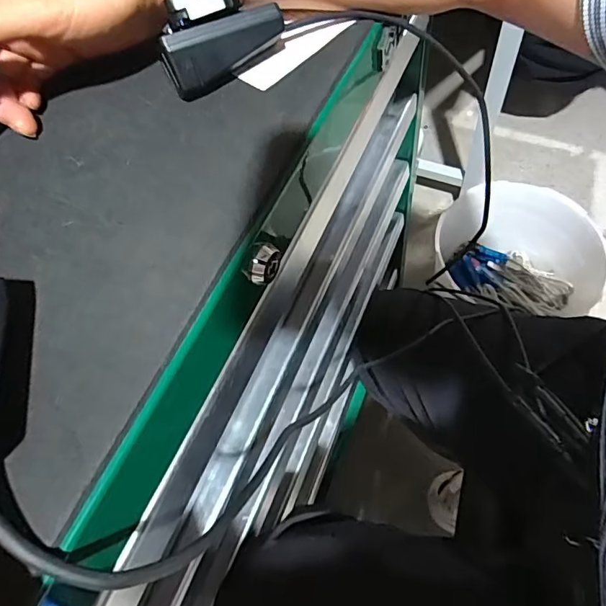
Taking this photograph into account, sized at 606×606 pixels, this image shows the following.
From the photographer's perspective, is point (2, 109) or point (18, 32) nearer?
point (18, 32)

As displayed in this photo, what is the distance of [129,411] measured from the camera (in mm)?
190

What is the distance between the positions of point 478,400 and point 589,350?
0.433ft

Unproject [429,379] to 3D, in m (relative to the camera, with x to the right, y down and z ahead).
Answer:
(0.146, 0.079, 0.552)

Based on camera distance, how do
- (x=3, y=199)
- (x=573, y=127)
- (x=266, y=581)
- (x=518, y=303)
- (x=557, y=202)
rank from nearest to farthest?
(x=3, y=199)
(x=266, y=581)
(x=557, y=202)
(x=518, y=303)
(x=573, y=127)

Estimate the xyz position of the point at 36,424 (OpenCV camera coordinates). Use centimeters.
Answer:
(-9.6, 4.1, 19.2)

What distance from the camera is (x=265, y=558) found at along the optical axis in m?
0.368

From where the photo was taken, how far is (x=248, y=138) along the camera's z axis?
243 millimetres

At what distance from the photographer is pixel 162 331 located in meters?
0.201

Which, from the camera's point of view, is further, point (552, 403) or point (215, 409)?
point (552, 403)

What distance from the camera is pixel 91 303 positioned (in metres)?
0.209

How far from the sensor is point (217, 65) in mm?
248

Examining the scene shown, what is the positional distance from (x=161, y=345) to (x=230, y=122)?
0.127m

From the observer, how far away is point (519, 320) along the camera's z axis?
1.755ft

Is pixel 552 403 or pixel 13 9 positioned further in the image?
pixel 552 403

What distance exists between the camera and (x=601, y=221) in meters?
1.186

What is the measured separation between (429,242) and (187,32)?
106.3 cm

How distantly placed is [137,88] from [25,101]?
60 mm

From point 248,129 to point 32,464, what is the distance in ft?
0.567

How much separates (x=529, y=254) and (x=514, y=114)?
601mm

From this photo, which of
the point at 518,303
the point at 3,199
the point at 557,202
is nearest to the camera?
the point at 3,199

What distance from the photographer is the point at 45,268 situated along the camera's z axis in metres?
0.224

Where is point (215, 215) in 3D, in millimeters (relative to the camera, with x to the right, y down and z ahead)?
(-40, -43, 222)
